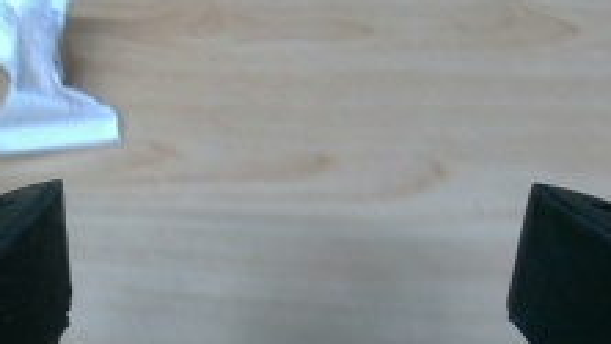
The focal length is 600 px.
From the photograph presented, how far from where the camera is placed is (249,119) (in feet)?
0.617

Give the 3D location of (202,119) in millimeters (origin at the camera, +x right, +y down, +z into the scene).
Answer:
(-33, -17, 188)

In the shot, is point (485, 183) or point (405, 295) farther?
point (485, 183)

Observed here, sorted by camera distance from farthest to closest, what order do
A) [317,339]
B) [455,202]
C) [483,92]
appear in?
[483,92]
[455,202]
[317,339]

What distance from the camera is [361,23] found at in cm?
21.4

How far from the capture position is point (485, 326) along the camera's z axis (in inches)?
5.93

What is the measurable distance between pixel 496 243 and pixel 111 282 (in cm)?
10.3

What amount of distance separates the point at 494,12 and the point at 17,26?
15.9 cm

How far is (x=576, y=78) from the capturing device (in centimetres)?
19.9

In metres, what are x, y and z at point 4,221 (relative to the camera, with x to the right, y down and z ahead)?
(-0.041, 0.007, 0.077)

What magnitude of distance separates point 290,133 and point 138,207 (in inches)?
2.01

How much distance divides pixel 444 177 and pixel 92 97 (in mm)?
109

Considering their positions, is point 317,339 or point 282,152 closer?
point 317,339

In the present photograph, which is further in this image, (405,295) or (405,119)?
(405,119)

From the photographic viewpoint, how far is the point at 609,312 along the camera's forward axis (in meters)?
0.082

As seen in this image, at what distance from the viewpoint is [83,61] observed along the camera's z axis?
203 millimetres

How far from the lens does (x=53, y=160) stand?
0.178 m

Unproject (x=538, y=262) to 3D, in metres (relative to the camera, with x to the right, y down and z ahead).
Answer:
(0.035, 0.014, 0.096)

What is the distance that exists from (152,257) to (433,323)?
74 mm

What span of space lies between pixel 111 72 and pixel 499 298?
0.139m

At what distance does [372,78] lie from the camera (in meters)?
0.199

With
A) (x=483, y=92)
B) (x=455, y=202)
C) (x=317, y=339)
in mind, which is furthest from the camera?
(x=483, y=92)

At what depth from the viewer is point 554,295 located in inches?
3.63
